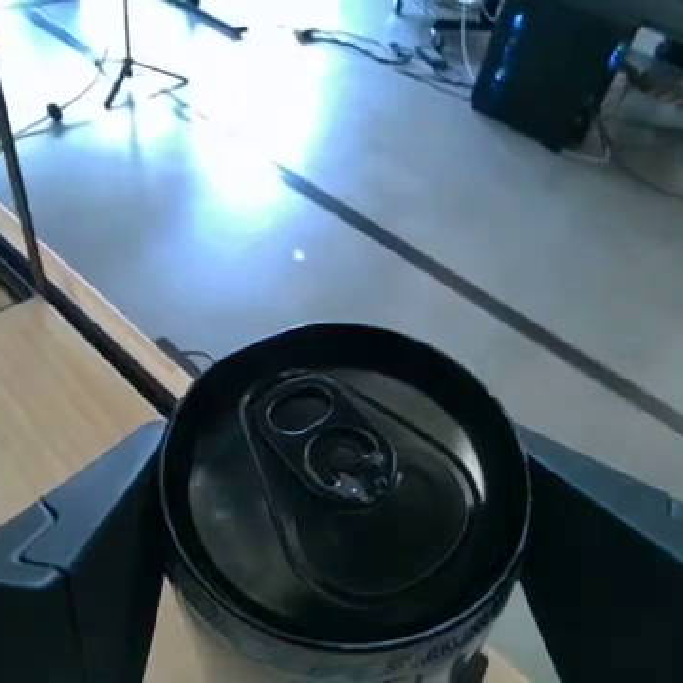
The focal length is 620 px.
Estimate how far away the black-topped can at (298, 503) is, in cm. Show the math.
Physical size ≈ 5.1 cm
Edge pixels: (164, 503), (528, 503)
Size in the image = 528 - 164 = 364 px
Depth = focal length * physical size / size in the image = 620 * 5.1 / 364 = 8.7 cm
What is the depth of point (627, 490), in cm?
7.8
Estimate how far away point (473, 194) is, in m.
2.19
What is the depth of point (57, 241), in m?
1.77
